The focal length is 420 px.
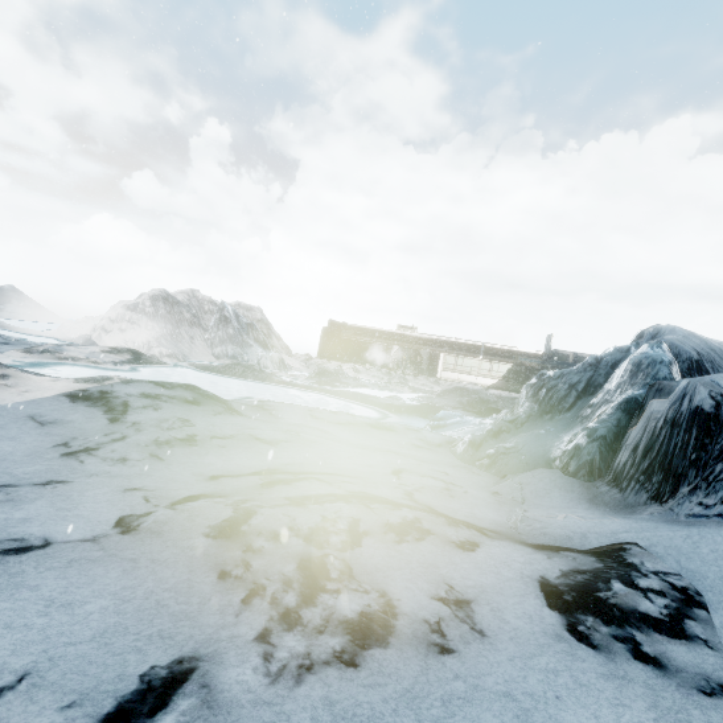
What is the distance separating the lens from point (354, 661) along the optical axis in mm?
3465

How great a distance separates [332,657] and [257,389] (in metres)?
21.4

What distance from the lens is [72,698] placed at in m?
2.74

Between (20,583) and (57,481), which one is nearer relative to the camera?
(20,583)

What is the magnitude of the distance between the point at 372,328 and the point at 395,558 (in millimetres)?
46535

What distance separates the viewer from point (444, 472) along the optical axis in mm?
10906

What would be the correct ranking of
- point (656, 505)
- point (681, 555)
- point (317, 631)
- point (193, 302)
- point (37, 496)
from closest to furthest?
point (317, 631), point (37, 496), point (681, 555), point (656, 505), point (193, 302)

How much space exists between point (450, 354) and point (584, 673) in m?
42.7

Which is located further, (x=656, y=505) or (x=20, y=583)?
(x=656, y=505)

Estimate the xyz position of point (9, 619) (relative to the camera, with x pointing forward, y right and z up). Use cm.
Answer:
(338, -296, -218)

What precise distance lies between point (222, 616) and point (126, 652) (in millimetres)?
799

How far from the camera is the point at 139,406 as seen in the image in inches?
437

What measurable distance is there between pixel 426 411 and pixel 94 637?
18.8 meters

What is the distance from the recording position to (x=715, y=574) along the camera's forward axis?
5494mm

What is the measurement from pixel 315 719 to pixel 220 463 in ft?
21.0

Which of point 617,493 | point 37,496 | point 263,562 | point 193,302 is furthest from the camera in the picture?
point 193,302

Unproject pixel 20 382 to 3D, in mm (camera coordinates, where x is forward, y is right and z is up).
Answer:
(11296, -9537, -614)

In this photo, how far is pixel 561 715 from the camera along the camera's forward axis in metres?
3.41

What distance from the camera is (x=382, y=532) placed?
18.3ft

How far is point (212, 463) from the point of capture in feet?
28.2

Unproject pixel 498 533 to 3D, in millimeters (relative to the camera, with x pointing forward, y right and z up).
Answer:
(6997, 2221, -2820)

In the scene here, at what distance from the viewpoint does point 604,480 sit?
949cm

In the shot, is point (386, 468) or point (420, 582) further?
point (386, 468)
